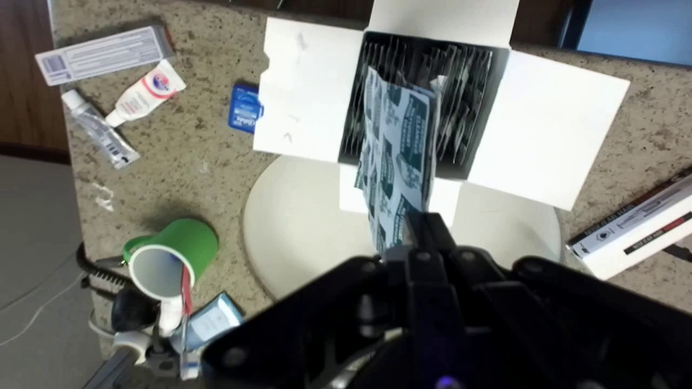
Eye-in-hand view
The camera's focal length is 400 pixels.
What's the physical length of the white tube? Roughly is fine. 10 cm
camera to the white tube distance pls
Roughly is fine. 45 cm
